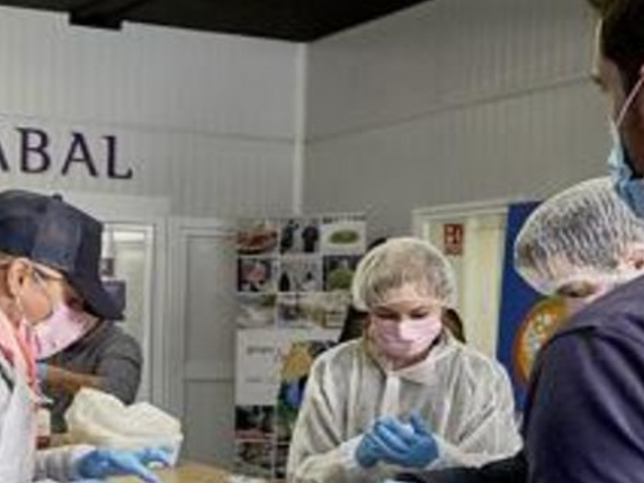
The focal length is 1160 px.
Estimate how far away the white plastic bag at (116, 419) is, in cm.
304.5
